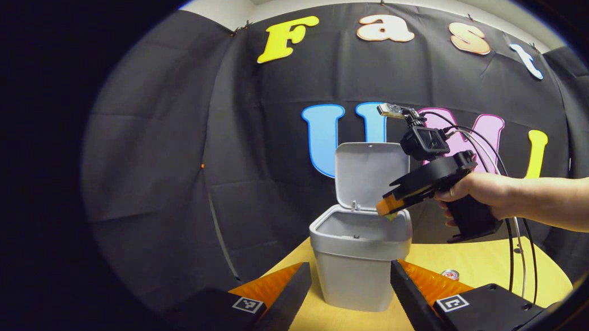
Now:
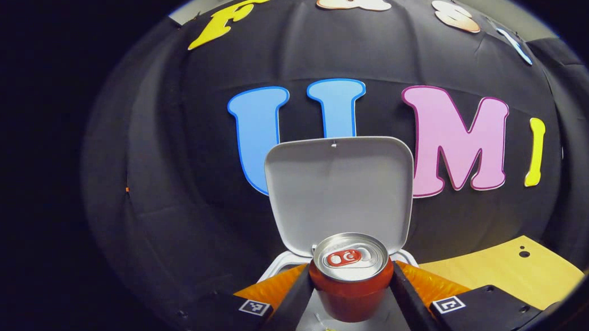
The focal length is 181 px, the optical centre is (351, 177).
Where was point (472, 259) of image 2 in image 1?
[470, 245]
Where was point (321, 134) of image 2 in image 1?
[364, 139]
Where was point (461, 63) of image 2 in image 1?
[465, 88]
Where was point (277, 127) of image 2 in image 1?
[336, 132]
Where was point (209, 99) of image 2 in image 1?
[285, 106]
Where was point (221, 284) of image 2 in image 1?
[267, 249]
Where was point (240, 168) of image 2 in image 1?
[308, 157]
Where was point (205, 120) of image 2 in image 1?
[281, 121]
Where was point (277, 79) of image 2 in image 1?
[336, 99]
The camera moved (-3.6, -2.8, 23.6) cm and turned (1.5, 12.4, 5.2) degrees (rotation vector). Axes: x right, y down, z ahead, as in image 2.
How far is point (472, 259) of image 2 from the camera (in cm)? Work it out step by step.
In image 1: (470, 245)
Lens distortion: too large to triangulate
Depth: about 51.9 cm
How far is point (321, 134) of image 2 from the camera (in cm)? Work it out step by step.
In image 1: (364, 139)
Lens distortion: too large to triangulate
Depth: about 39.1 cm
